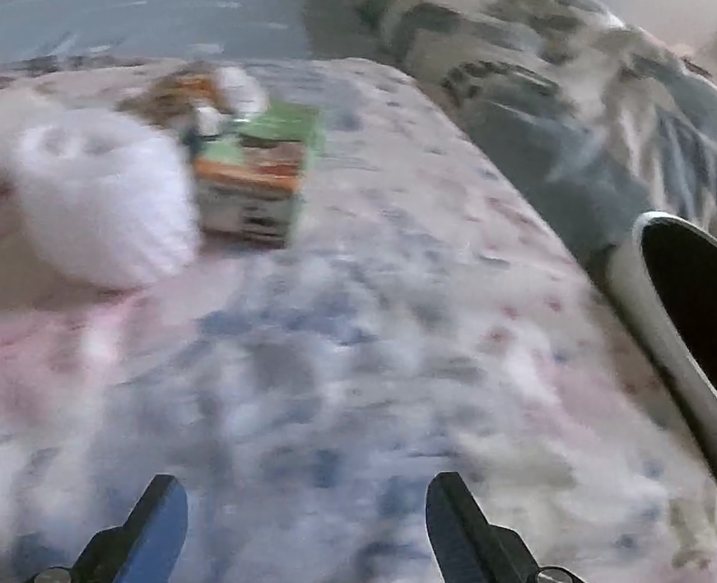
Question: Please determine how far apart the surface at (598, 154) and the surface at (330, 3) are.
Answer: Around 70.8 centimetres, point to point.

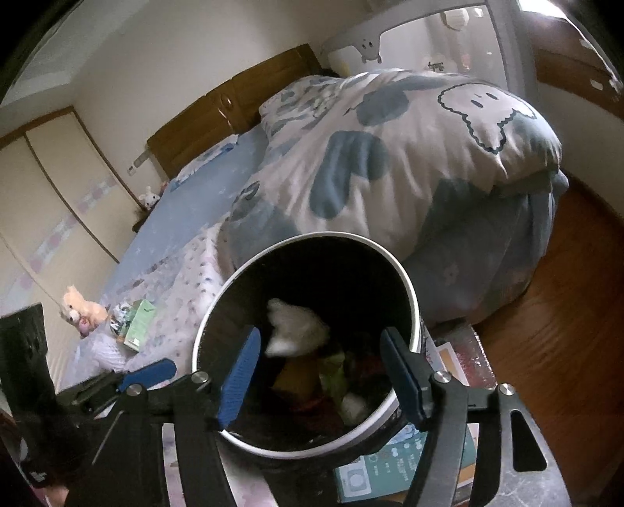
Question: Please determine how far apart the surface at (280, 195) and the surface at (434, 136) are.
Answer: Around 22.4 centimetres, point to point.

